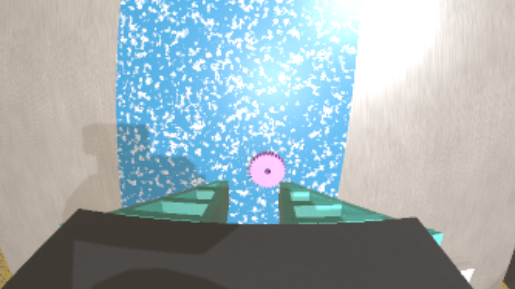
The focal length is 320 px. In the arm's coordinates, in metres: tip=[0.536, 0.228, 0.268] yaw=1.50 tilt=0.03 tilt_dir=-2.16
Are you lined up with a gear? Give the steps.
Gear: pixel (271, 164)
Spot straight below the gripper: (267, 89)
Gap right in the picture ≈ 0.006 m
Gap up in the picture ≈ -0.083 m
Picture right, in the arm's axes = (cos(yaw), sin(yaw)) = (cos(1.50), sin(1.50)) = (0.071, 0.997)
Picture up, in the arm's axes = (-sin(yaw), cos(yaw)) = (-0.997, 0.071)
Move = gap right × picture right + gap up × picture up = 0.006 × (0.071, 0.997) + (-0.083) × (-0.997, 0.071) = (0.083, 0.000) m
Goal = tip + move = (0.536, 0.228) + (0.083, 0.000) = (0.619, 0.228) m
Distance to move = √(0.083² + 0.000²) = 0.083 m
Lined up (within 0.02 m)? 0.083 ≥ 0.02, so no
